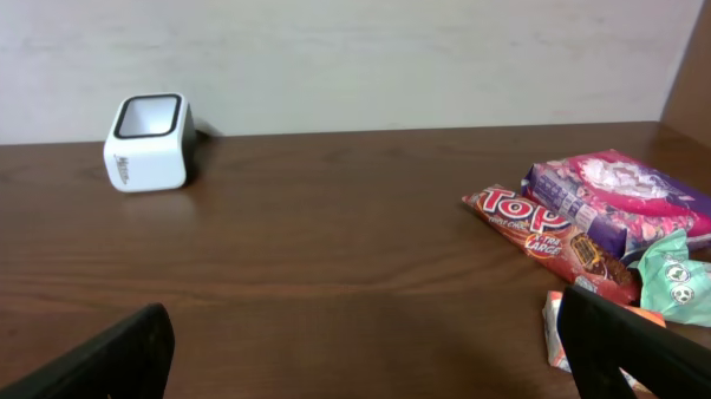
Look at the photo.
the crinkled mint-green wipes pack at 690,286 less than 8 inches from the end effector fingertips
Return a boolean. False
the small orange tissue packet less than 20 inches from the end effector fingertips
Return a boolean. True
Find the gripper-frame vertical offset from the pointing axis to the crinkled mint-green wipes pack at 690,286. 4.1 inches down
